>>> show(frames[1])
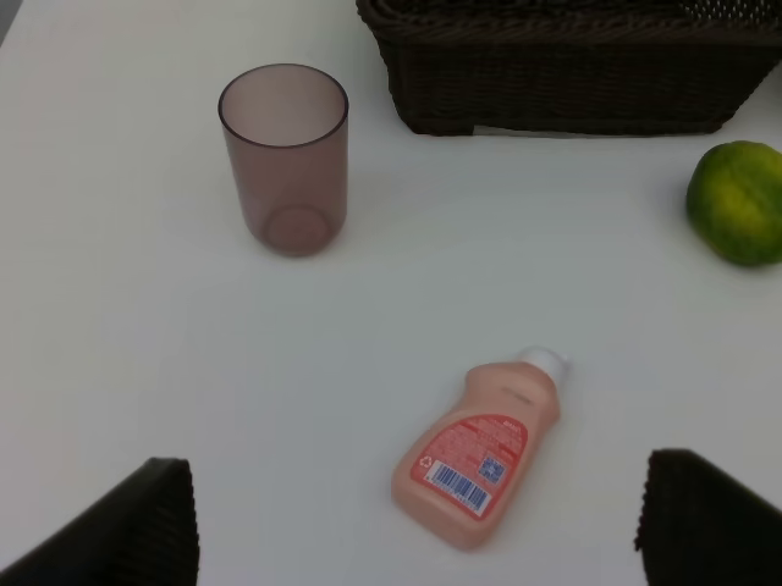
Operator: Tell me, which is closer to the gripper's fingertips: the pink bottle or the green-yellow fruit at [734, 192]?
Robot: the pink bottle
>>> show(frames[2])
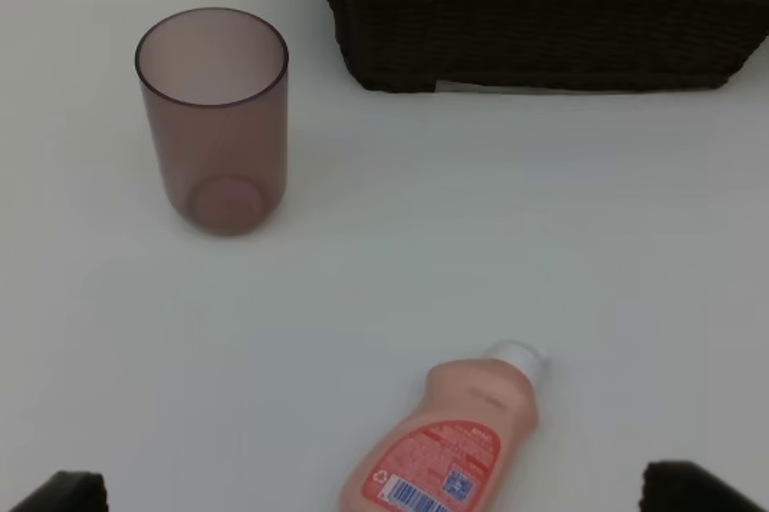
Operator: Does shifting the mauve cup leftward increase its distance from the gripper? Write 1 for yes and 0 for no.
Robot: 1
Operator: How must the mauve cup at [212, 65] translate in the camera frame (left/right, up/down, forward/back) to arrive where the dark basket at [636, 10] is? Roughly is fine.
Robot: 9 inches to the right, 1 inch up, 1 inch forward
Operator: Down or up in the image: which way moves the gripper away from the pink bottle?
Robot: up
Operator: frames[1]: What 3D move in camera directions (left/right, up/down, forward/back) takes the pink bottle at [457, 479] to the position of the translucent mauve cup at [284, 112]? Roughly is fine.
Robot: 4 inches to the left, 8 inches up, 3 inches forward
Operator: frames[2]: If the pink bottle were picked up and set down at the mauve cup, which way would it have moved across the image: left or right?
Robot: left
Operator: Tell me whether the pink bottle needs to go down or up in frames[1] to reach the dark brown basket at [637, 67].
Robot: up
